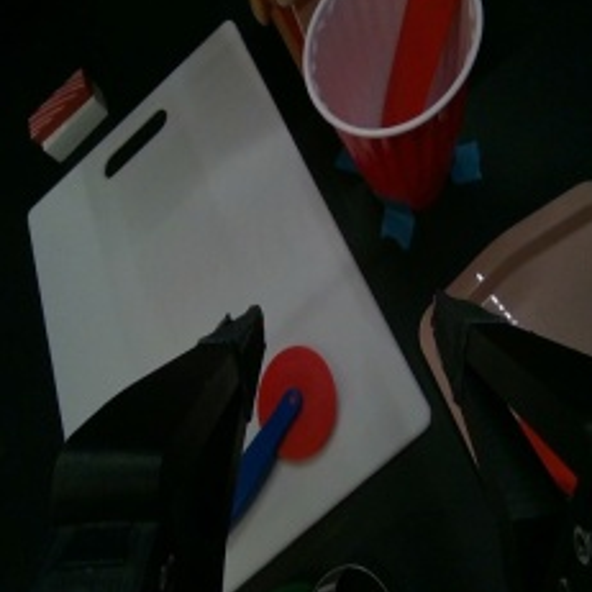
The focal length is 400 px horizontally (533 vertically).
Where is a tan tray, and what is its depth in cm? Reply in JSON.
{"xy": [577, 278], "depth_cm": 25.4}
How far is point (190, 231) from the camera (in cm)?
36.1
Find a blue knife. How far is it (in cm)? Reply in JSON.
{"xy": [260, 467], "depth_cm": 26.7}
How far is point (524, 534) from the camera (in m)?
0.083
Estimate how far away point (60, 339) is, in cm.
37.8
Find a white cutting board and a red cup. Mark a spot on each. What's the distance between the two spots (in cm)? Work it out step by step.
White cutting board: pixel (206, 226), depth ~ 35.7 cm
Red cup: pixel (388, 60), depth ~ 28.0 cm
Gap in the image plane ~ 17.0 cm
Depth gap = 35.7 - 28.0 = 7.7 cm
Straight-line distance = sqrt(gap in the image plane**2 + depth gap**2) = sqrt(17.0**2 + 7.7**2) = 18.7 cm
